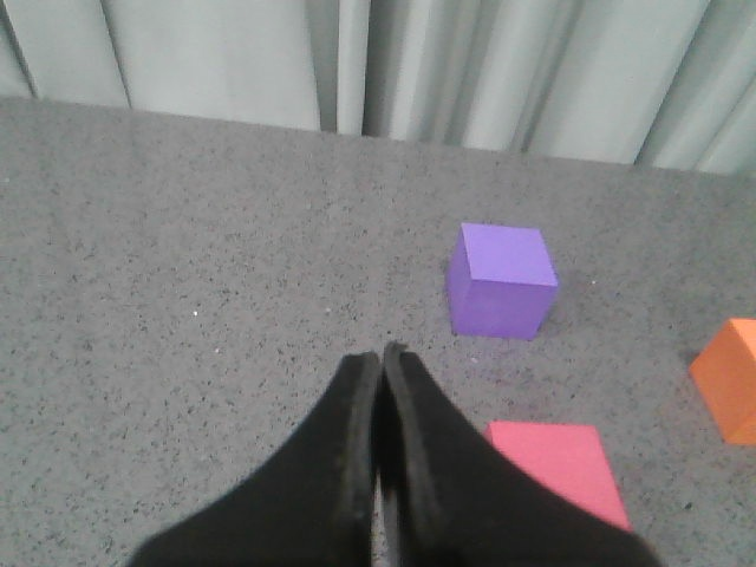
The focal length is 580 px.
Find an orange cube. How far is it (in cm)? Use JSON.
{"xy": [723, 371], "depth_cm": 39.8}
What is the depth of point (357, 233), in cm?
50.4
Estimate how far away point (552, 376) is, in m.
0.41
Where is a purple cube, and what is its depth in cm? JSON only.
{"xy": [502, 284], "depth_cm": 39.5}
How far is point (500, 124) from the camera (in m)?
0.63
